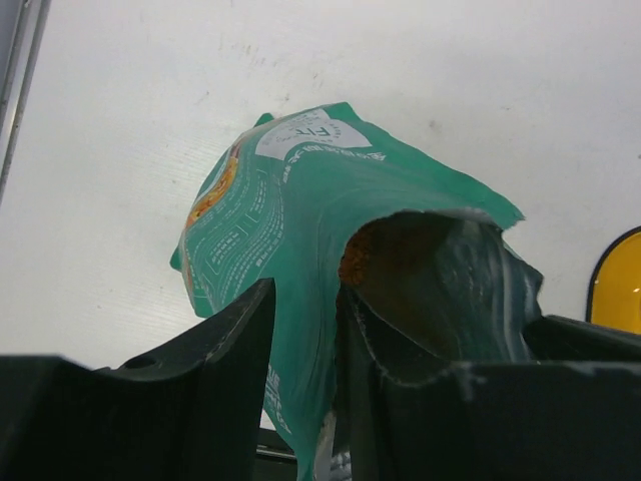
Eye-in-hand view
In this picture, how far from the camera is the point at 37,352, in centimetres? -> The depth is 47.3 centimeters.
In this picture, how far from the camera is the point at 156,268, in centimetres? -> The depth is 48.3 centimeters.
In this picture, how far from the camera is the point at 98,95, in centimetres? -> The depth is 46.3 centimeters.
In this picture, how far from the camera is the point at 170,53, in centimetres? -> The depth is 46.9 centimeters.
In this picture, how far from the camera is the point at 73,105, in centimetres? -> The depth is 46.0 centimeters.
